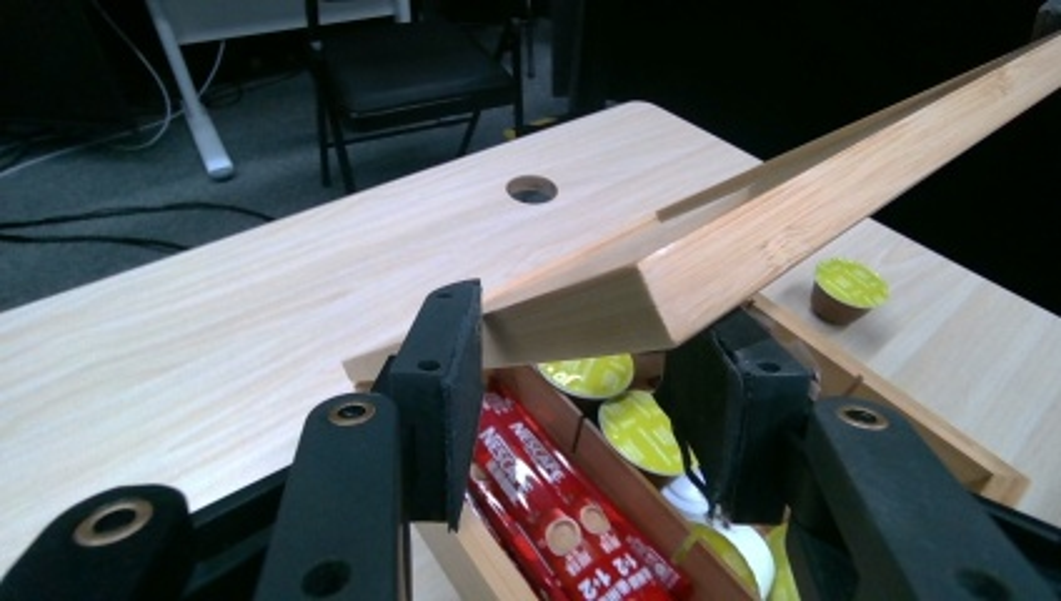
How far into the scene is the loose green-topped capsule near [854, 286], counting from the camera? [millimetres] 398 millimetres
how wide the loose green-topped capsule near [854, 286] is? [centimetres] 4.8 centimetres
